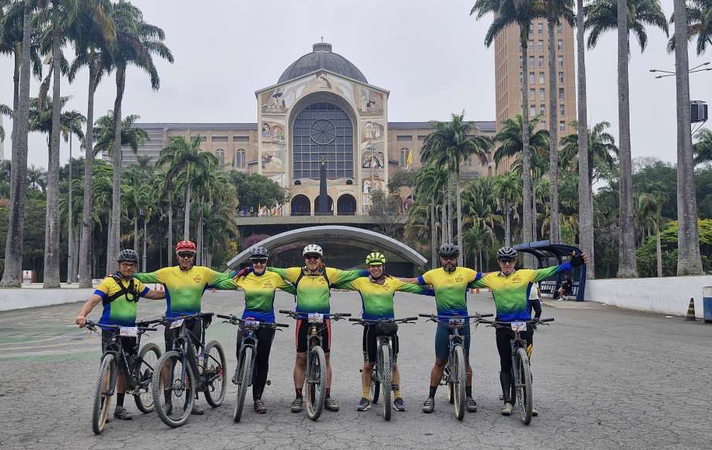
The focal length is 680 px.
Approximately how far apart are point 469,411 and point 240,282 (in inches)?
108

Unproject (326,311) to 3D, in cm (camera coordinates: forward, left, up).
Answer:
(708, 31, -91)

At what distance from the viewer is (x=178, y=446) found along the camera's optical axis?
561 cm

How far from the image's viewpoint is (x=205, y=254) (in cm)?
7116

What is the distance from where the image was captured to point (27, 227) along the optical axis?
217 feet

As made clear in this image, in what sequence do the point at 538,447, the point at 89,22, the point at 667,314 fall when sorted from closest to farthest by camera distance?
1. the point at 538,447
2. the point at 667,314
3. the point at 89,22

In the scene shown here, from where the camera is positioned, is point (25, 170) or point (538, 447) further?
point (25, 170)

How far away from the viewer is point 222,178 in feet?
222

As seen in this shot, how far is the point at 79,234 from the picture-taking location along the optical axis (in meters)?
64.5

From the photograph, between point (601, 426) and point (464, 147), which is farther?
point (464, 147)

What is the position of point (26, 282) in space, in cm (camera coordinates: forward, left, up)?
(6126, 2986, -518)

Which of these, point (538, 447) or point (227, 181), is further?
point (227, 181)

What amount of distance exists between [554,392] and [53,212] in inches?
1225

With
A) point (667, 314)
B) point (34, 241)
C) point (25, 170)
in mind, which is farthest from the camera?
point (34, 241)

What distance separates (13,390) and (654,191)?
6165 cm

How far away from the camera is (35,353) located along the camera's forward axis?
12132mm

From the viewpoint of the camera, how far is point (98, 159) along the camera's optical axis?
7275cm

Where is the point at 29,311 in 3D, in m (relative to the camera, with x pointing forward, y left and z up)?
(25.56, 12.34, -3.25)

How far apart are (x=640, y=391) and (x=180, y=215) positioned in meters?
63.6

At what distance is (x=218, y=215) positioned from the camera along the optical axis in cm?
6978

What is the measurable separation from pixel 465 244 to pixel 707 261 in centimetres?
2274

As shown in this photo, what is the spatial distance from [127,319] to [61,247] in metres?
70.3

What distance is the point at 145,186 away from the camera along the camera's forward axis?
62.8m
